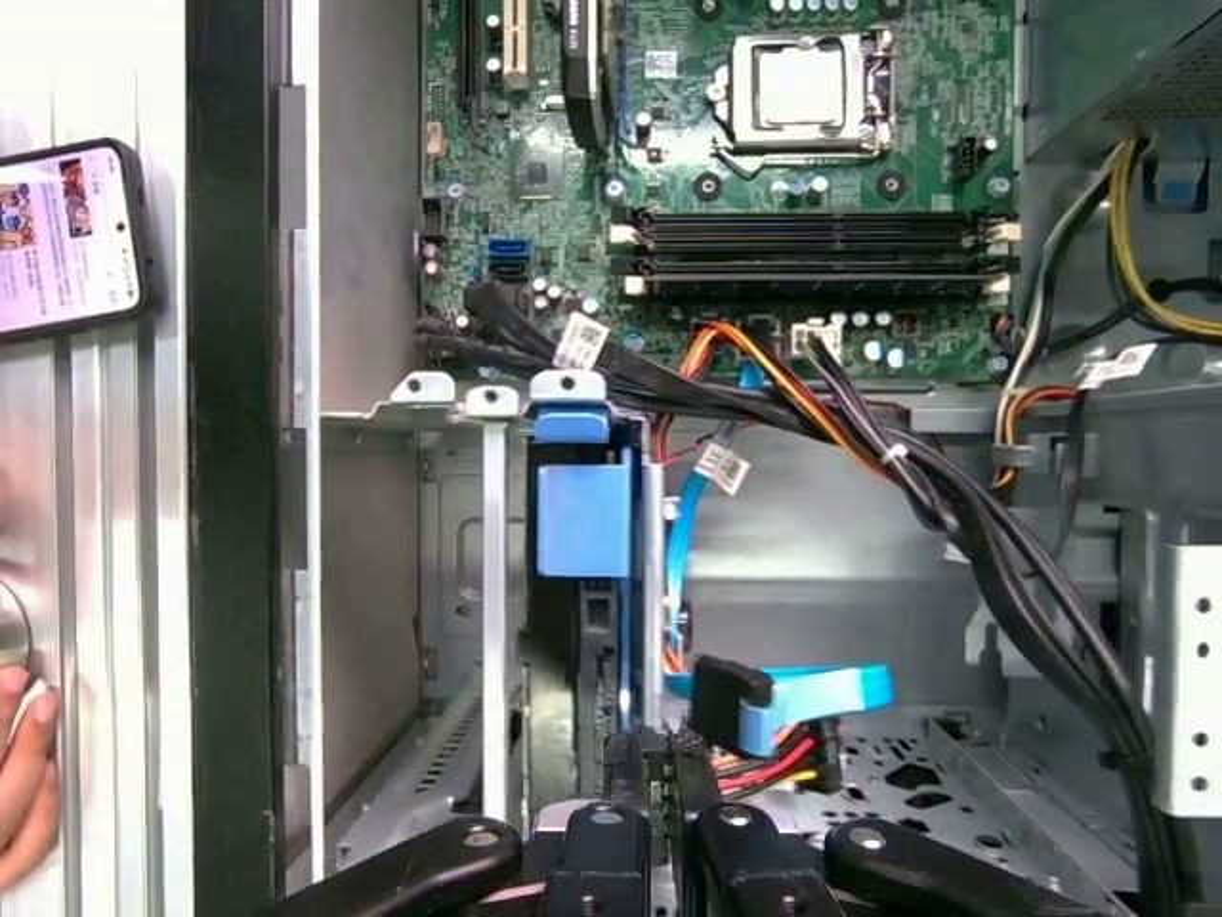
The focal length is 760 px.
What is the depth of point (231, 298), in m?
0.16
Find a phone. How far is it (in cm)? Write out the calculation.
Location: (73, 218)
Opposite edges: (61, 147), (78, 328)
Size in pixels = √((78 - 61)² + (328 - 147)²) = 182 px
Real size ≈ 7.9 cm
Depth = focal length · real size / size in pixels = 760 · 7.9 / 182 = 33.0 cm
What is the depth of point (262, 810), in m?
0.16
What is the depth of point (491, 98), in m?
0.31
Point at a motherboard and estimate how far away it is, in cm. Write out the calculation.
Location: (787, 170)
Opposite edges: (426, 191), (1012, 191)
Size in pixels = 1012 - 426 = 586 px
Real size ≈ 24.1 cm
Depth = focal length · real size / size in pixels = 760 · 24.1 / 586 = 31.3 cm
